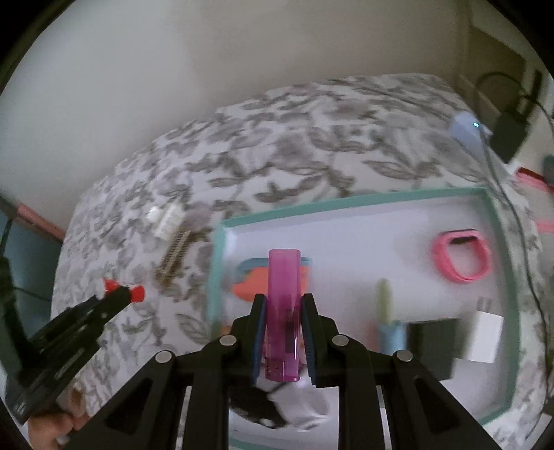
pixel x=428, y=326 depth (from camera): 4.8 in.
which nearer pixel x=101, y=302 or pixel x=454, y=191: Pixel x=101, y=302.
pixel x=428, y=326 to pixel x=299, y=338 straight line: 3.9 in.
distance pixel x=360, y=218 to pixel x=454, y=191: 4.3 in.
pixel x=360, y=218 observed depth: 7.9 in.
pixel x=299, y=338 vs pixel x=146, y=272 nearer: Pixel x=299, y=338.
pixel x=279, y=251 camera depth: 5.1 in.
